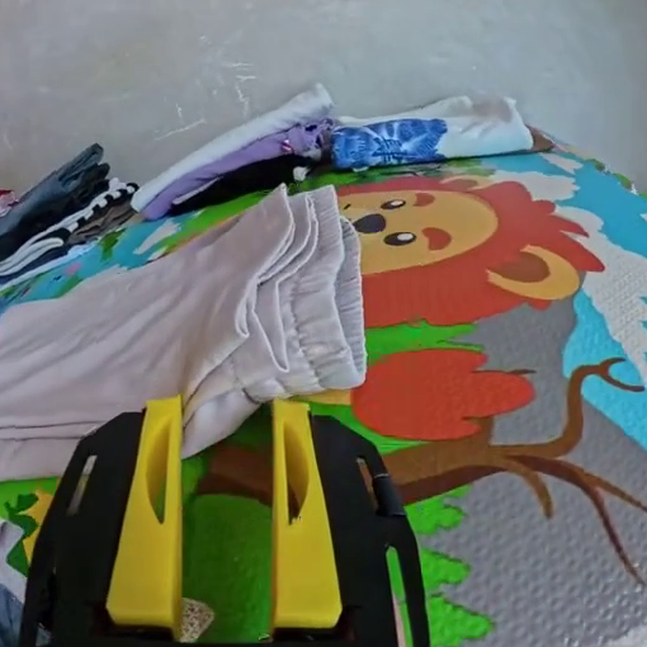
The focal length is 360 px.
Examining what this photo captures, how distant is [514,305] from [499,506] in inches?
6.44

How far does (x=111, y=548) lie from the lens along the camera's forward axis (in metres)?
0.05

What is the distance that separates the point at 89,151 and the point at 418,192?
0.88 m

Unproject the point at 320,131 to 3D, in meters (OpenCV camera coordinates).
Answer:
(0.012, -0.390, 0.696)

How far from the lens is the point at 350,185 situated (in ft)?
1.95

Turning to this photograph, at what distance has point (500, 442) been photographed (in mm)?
178

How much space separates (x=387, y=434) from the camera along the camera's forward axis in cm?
19.4

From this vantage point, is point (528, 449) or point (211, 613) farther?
point (528, 449)

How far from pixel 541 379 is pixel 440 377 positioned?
65 mm

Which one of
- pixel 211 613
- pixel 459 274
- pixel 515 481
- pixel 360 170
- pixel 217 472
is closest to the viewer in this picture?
pixel 211 613

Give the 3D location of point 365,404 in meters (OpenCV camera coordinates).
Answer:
(0.027, 0.047, 0.214)

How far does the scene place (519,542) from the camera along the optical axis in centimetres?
13.4

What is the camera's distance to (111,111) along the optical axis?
0.90 meters

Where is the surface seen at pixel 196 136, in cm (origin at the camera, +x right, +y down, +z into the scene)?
(-33.8, -57.2, 96.3)

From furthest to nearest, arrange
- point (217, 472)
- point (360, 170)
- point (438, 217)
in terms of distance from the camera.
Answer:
1. point (360, 170)
2. point (438, 217)
3. point (217, 472)

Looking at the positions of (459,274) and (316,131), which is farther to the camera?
(316,131)

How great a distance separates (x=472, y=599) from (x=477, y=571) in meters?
0.01

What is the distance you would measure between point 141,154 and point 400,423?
1.15 m

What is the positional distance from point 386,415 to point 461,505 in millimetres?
68

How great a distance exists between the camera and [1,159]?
931mm

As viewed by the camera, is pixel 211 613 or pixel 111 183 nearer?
pixel 211 613

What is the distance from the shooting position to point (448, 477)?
0.17 m

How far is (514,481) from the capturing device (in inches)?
6.24
